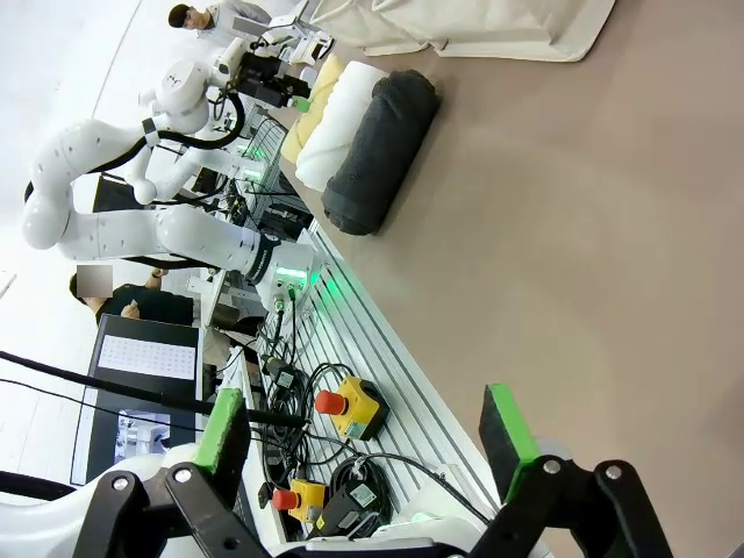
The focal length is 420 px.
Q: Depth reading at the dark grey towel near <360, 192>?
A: around 483 millimeters
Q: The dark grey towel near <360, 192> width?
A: around 74 millimeters
